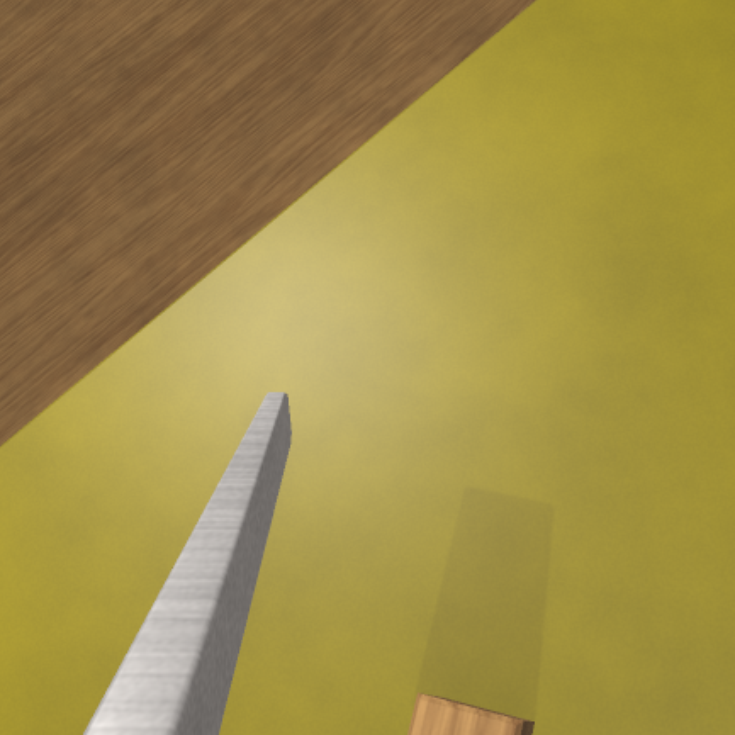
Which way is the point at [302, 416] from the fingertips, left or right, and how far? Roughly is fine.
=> 2 inches left
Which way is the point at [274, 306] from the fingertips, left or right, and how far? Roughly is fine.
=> 3 inches left
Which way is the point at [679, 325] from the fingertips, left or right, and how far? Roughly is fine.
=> 2 inches right
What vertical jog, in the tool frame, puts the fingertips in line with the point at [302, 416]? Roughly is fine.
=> 3 inches down
